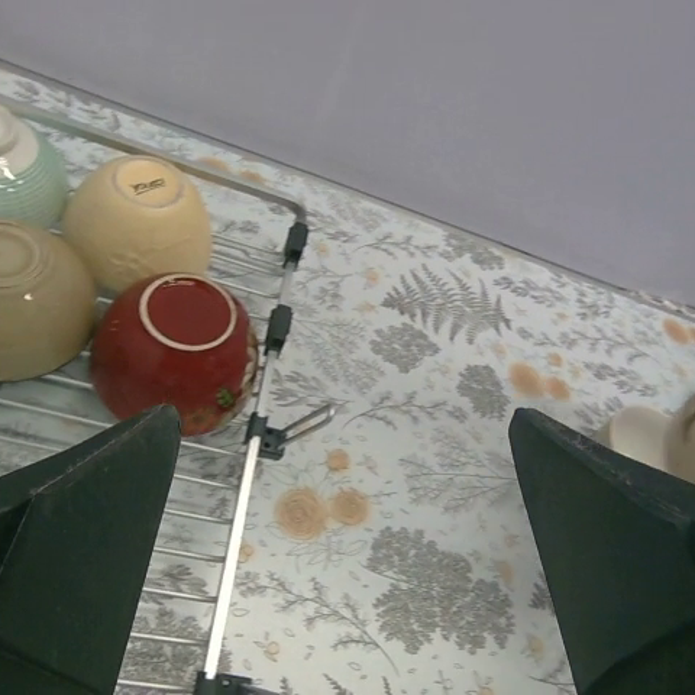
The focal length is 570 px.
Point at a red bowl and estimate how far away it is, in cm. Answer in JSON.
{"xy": [175, 343], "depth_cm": 34.0}
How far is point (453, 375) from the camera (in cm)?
55.2
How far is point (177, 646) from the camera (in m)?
0.353
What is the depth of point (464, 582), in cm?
44.6
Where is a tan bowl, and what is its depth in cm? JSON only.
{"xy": [136, 217], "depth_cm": 38.6}
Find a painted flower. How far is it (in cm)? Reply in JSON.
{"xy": [300, 513], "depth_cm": 42.6}
